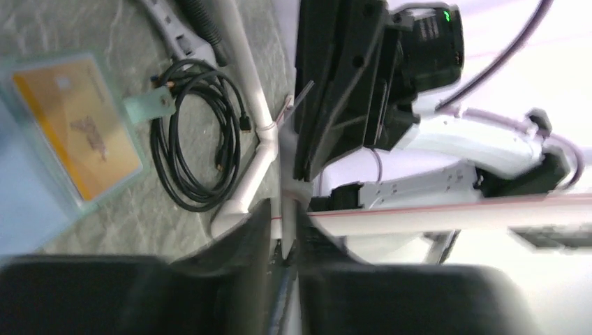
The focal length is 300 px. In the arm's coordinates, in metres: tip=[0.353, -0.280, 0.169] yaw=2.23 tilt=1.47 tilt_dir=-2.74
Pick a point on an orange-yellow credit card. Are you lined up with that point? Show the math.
Orange-yellow credit card: pixel (62, 90)
Spot straight below the gripper: (72, 225)
Gap right in the image ≈ -0.042 m
Gap up in the image ≈ 0.077 m
Image right, in the arm's axes = (cos(yaw), sin(yaw)) = (cos(2.23), sin(2.23)) = (-0.612, 0.790)
Image up, in the arm's axes = (-sin(yaw), cos(yaw)) = (-0.790, -0.612)
Move = gap right × image right + gap up × image up = -0.042 × (-0.612, 0.790) + 0.077 × (-0.790, -0.612) = (-0.035, -0.080) m
New position = tip + move = (0.353, -0.280) + (-0.035, -0.080) = (0.318, -0.360) m
Length of the move = √((-0.035)² + (-0.080)²) = 0.087 m
Lined up (within 0.02 m)? 0.087 ≥ 0.02, so no
